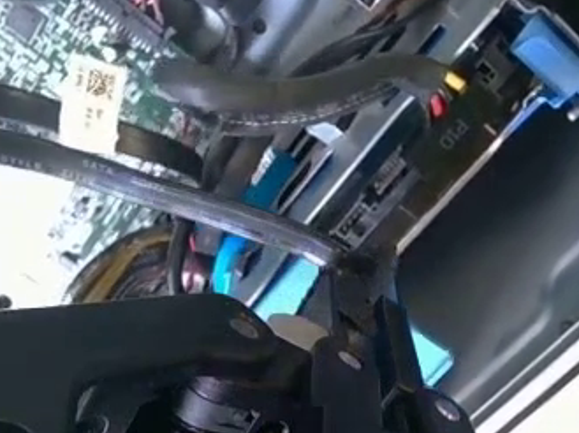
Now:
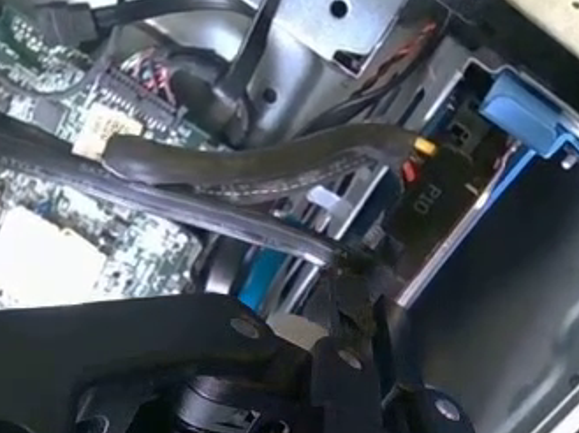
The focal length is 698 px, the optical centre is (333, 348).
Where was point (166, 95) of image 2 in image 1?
[154, 14]
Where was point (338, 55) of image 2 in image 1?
out of view
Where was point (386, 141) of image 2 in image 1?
[418, 73]
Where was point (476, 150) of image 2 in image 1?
[501, 90]
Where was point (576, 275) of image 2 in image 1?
[563, 228]
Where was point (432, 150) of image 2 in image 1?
[461, 86]
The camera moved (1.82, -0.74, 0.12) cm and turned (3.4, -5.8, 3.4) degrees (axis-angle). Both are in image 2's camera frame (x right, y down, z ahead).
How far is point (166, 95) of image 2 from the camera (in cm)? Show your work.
In image 1: (154, 14)
Lens distortion: small
Corrected for the turn = (154, 14) rotated by (-3.4, 5.8, -3.4) degrees = (214, 79)
Parallax in x = 214 - 166 = 48 px
Pixels from centre = 214 - 333 = -119 px
Depth = (focal length * move right - pixels from centre * move ahead) / parallax = (698 * 1.82 - (-119) * 0.12) / 48 = (1270.36 - (-14.28)) / 48 = 1284.64 / 48 = 26.8 cm
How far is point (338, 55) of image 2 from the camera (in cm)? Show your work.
In image 1: out of view, so can't triangulate
Estimated depth: about 19.5 cm
